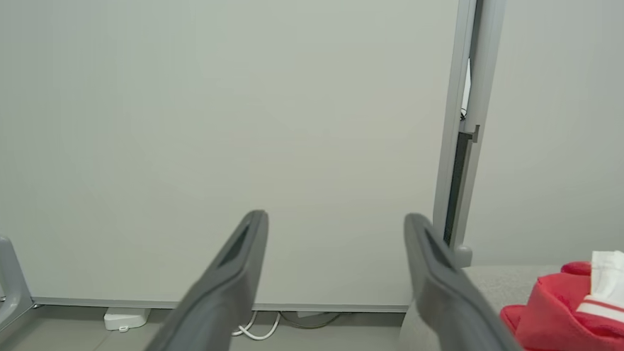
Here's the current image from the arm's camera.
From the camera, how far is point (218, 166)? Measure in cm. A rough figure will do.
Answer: Approx. 71 centimeters.
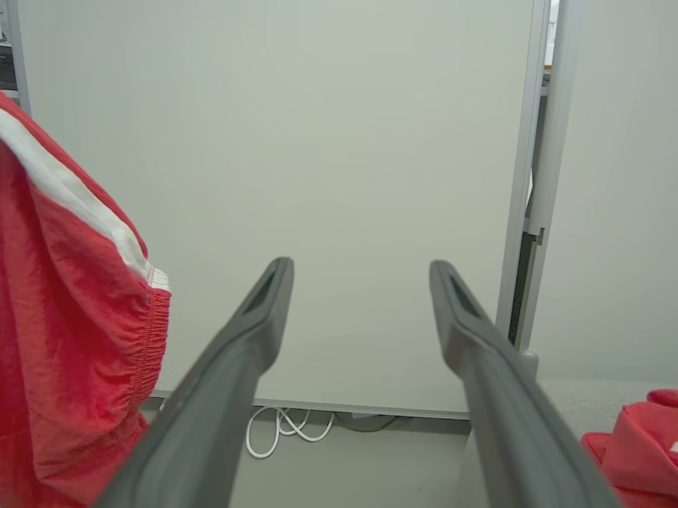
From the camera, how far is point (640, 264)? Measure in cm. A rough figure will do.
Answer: Approx. 61 centimeters.
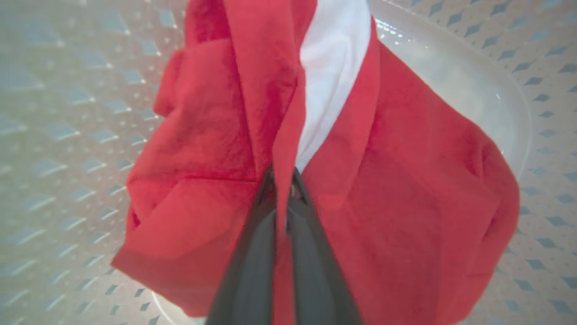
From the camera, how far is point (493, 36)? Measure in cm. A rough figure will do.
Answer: Approx. 12 centimeters.
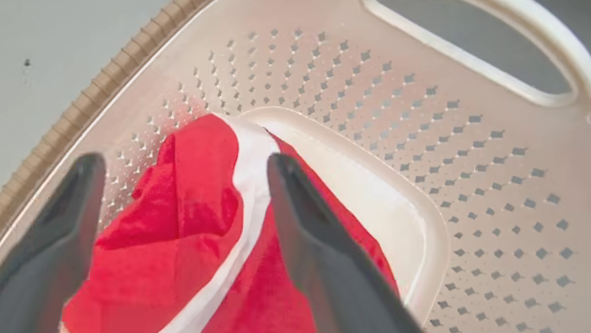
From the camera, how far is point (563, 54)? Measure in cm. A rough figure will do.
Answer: Approx. 19 centimeters.
